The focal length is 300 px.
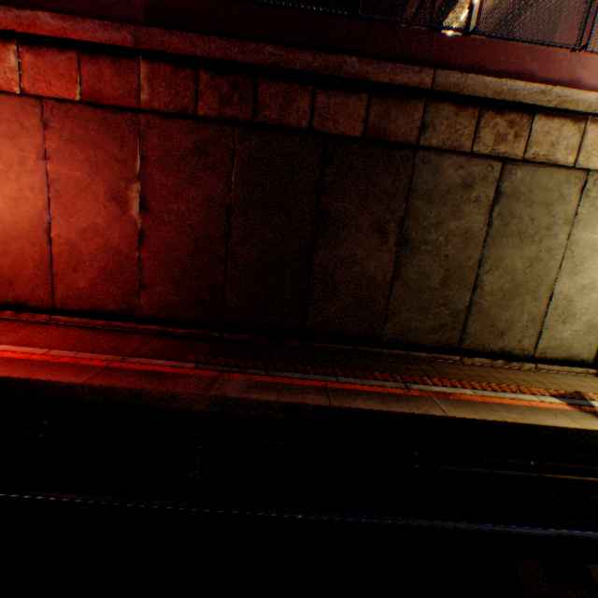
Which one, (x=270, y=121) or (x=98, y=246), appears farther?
(x=98, y=246)

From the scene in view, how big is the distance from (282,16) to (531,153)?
614 centimetres

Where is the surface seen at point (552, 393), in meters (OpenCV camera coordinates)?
(5.38, 2.01, 6.34)

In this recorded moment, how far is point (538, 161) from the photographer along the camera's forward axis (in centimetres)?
673

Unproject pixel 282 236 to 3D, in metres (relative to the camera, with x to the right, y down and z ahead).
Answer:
(-0.38, -1.46, 7.00)

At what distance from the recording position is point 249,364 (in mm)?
6051

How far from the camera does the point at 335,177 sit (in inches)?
265

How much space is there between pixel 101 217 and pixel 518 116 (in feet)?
31.2

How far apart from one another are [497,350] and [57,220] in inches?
437

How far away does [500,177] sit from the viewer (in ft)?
22.4

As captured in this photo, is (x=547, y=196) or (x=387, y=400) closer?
(x=387, y=400)

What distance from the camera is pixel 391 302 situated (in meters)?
7.38

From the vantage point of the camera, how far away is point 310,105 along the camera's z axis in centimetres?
638

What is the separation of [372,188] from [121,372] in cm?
631

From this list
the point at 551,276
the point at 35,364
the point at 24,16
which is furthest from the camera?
the point at 551,276

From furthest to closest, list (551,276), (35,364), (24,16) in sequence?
(551,276), (24,16), (35,364)

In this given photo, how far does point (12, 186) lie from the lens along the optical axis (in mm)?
6637

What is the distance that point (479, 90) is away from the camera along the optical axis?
624 centimetres

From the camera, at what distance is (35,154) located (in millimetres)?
6508

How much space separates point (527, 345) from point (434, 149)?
17.9 feet

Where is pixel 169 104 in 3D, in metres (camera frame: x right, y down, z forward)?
(-2.73, -4.12, 6.32)

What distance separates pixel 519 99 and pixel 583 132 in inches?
69.0

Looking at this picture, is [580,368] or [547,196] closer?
[547,196]
